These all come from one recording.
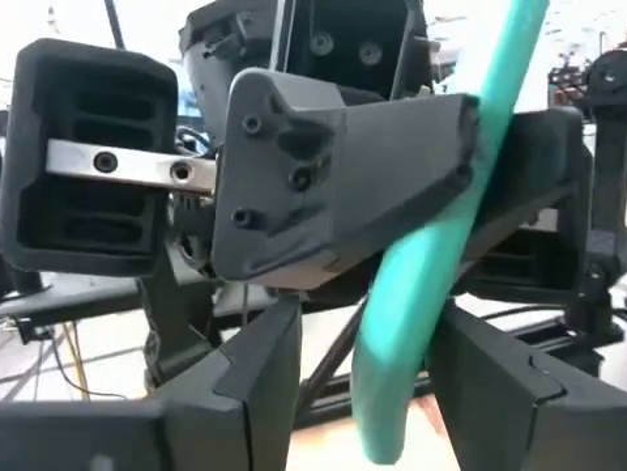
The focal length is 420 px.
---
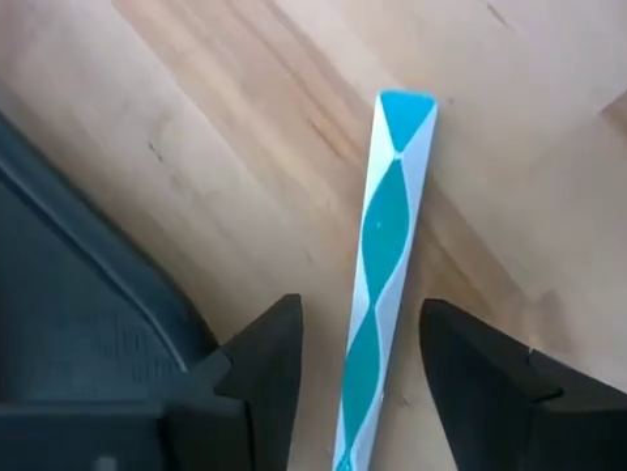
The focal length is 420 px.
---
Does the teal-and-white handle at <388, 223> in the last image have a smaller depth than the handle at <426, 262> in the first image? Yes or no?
no
